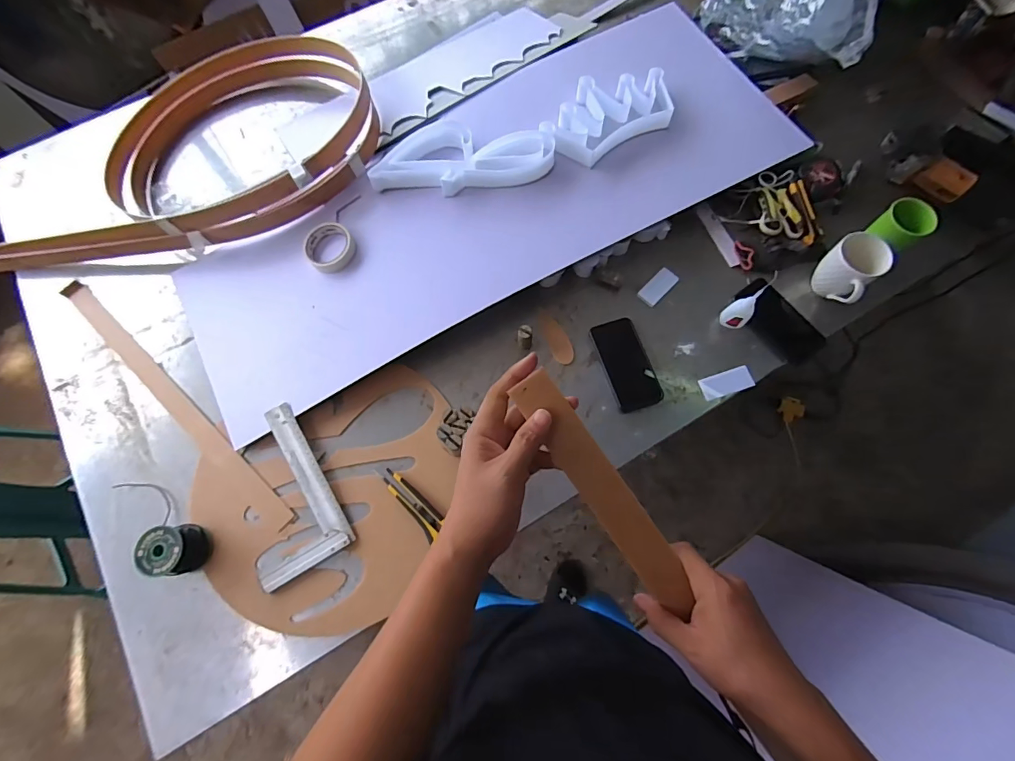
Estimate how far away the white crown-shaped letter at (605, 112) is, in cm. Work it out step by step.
Opposite edges: (541, 131), (662, 69)
True span across the line of sight ≈ 27.0 cm
Apparent span = √((662 - 541)² + (131 - 69)²) = 136 px
Focal length ≈ 460 px
Distance from the camera = focal length × true span / apparent span = 460 × 27.0 / 136 = 91.3 cm
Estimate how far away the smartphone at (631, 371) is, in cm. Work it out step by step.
Opposite edges: (610, 321), (645, 408)
True span across the line of sight ≈ 16.4 cm
Apparent span = √((645 - 610)² + (408 - 321)²) = 94 px
Distance from the camera = focal length × true span / apparent span = 460 × 16.4 / 94 = 80.3 cm
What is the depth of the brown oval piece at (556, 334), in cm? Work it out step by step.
Opposite edges: (544, 311), (569, 364)
True span across the line of sight ≈ 10.8 cm
Apparent span = √((569 - 544)² + (364 - 311)²) = 59 px
Distance from the camera = focal length × true span / apparent span = 460 × 10.8 / 59 = 84.2 cm
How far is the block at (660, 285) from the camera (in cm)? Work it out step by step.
Opposite edges: (673, 272), (643, 302)
True span across the line of sight ≈ 7.9 cm
Apparent span = √((673 - 643)² + (302 - 272)²) = 42 px
Distance from the camera = focal length × true span / apparent span = 460 × 7.9 / 42 = 86.5 cm
